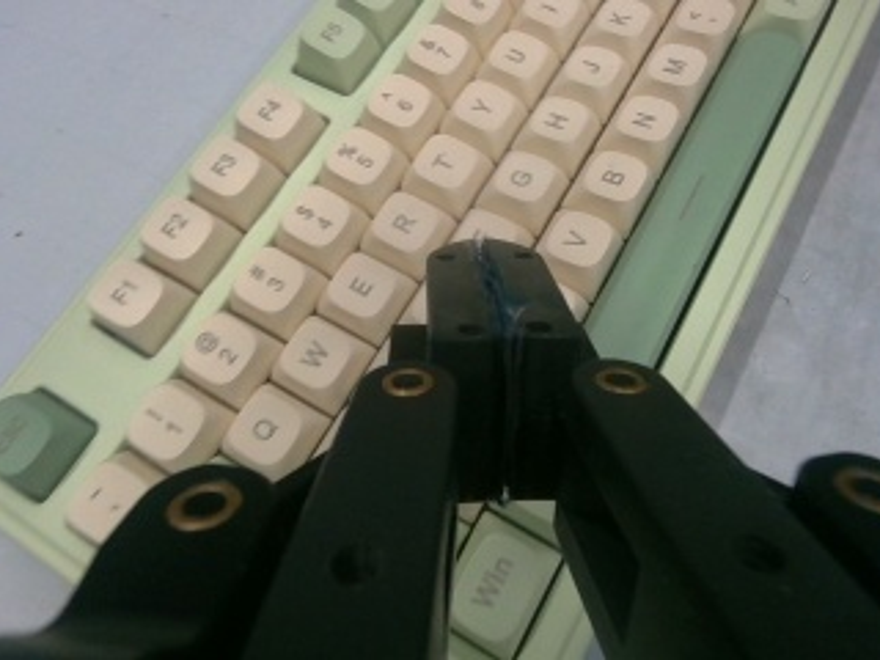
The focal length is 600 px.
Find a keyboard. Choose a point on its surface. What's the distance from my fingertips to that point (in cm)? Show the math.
Where the fingertips would meet: pixel (475, 304), depth ≈ 10.8 cm
Keyboard: pixel (320, 207), depth ≈ 14.1 cm
Ahead = object depth − fingertip depth = 14.1 − 10.8 = 3.3 cm
Right of the fingertips ≈ -3.5 cm
Down from the fingertips ≈ -2.5 cm
Total distance = √(ahead² + right² + down²) = √(3.3² + (-3.5)² + (-2.5)²) = 5.4 cm
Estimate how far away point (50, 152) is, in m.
0.207
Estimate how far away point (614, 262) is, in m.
0.140
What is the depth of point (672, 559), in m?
0.054
